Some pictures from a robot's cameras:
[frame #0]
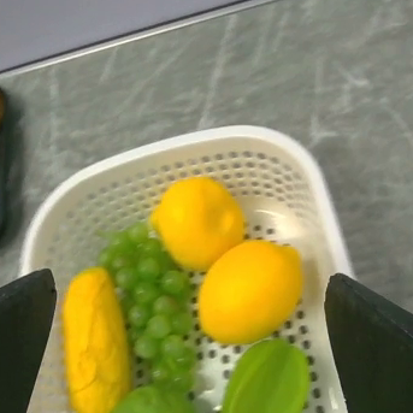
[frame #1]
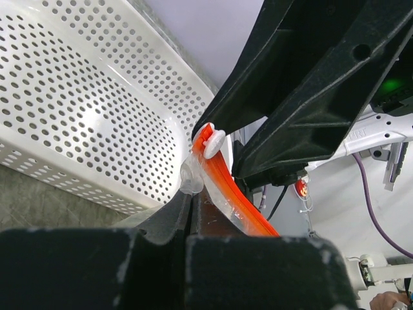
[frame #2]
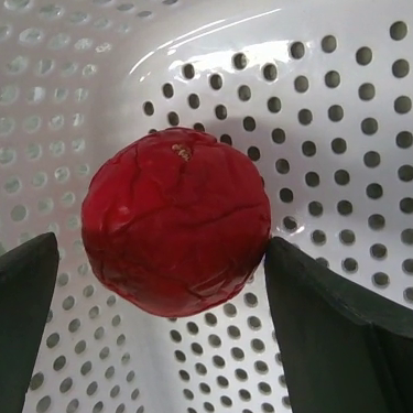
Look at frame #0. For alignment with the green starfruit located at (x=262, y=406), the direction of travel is right.
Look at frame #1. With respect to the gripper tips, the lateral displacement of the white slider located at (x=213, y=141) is 0.01 metres right.
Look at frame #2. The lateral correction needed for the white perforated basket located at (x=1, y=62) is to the left.
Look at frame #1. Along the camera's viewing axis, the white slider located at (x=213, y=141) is 0.13 metres out.
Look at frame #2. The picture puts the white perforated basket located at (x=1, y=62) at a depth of 0.14 metres.
